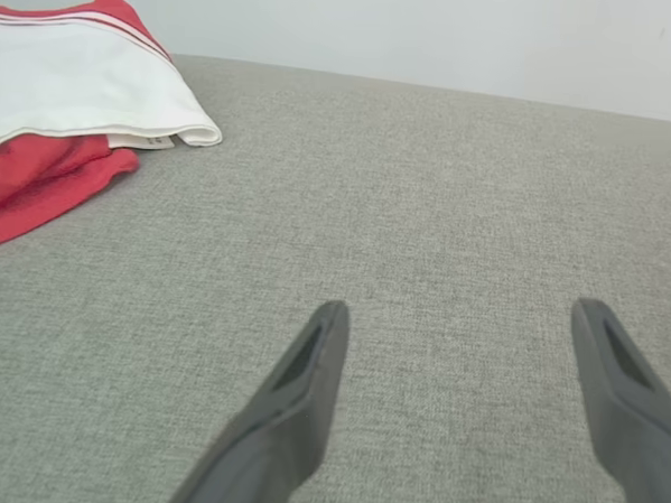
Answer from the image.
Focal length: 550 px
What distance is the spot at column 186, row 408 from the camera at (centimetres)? 19.3
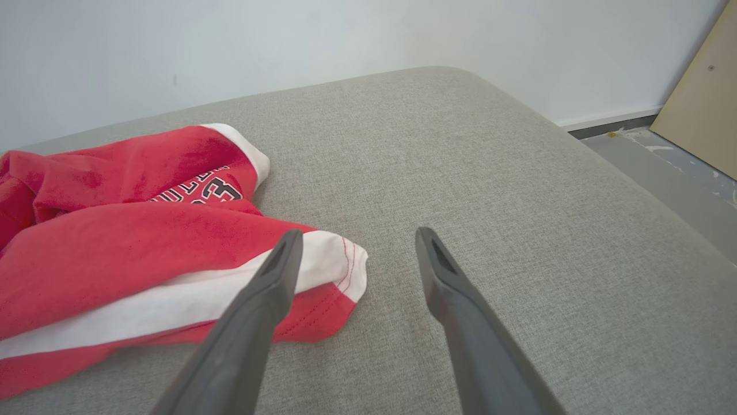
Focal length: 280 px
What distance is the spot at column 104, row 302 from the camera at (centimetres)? 14.0
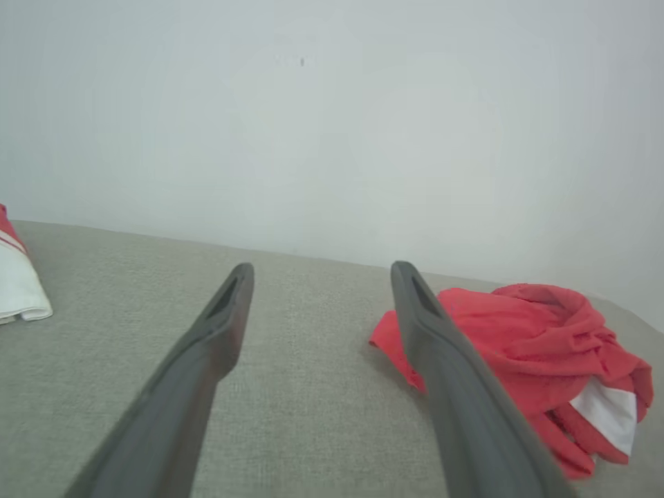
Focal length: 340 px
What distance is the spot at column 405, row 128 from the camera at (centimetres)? 58.8
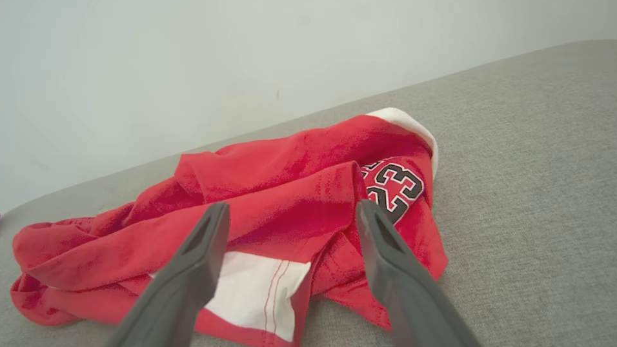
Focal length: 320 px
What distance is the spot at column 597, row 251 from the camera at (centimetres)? 16.4
